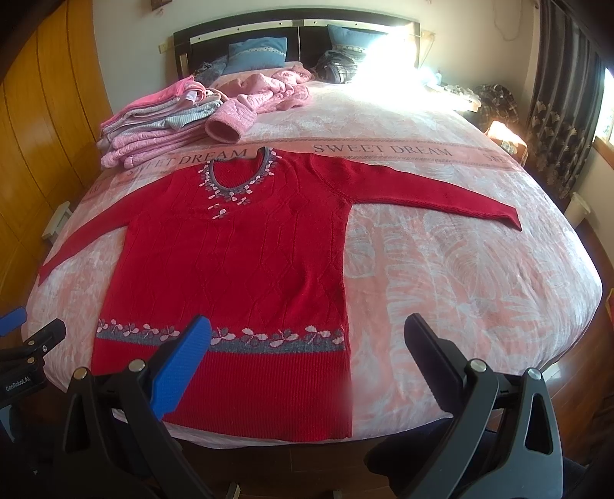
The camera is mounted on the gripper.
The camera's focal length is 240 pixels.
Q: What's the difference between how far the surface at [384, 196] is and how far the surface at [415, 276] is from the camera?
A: Roughly 4.3in farther from the camera.
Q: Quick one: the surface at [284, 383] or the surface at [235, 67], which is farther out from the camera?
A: the surface at [235, 67]
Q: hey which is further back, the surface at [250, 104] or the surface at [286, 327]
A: It's the surface at [250, 104].
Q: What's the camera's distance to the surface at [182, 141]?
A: Approximately 24.3in.
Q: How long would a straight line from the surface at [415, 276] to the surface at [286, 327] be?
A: approx 7.8in
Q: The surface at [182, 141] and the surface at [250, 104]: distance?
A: The distance is about 10.2in.
